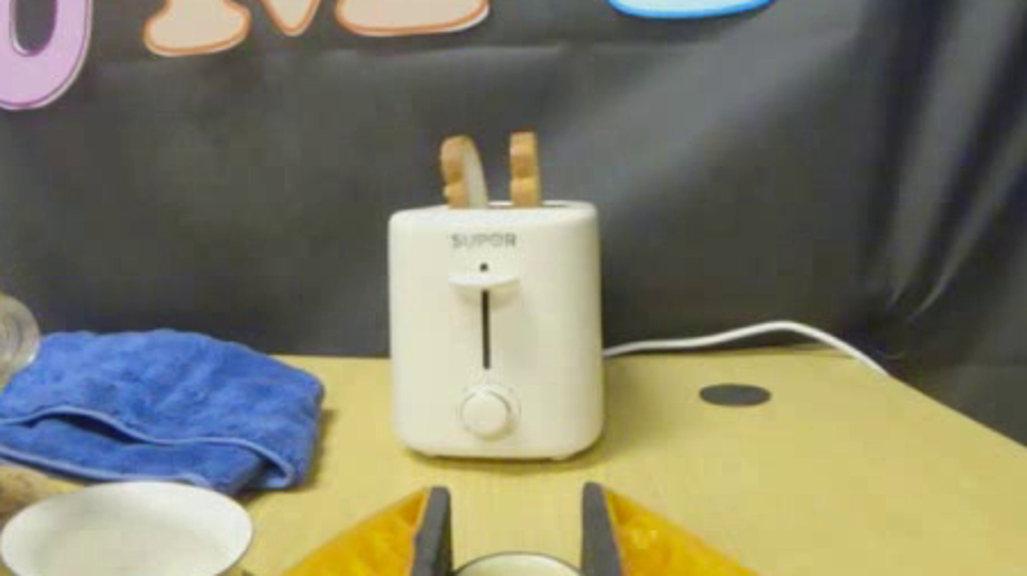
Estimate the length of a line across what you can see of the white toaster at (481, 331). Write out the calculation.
True span: about 13.7 cm
Endpoints: (389, 334), (598, 328)
Span in the image = sqrt((598 - 389)^2 + (334 - 328)^2) = 209 px
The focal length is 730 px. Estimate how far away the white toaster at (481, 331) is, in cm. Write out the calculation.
Distance from the camera = focal length * true span / span in the image = 730 * 13.7 / 209 = 47.9 cm
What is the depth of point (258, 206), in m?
0.809
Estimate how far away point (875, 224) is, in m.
0.753
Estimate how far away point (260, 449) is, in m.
0.398
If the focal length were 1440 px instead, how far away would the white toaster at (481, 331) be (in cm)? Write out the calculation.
Distance from the camera = focal length * true span / span in the image = 1440 * 13.7 / 209 = 94.4 cm
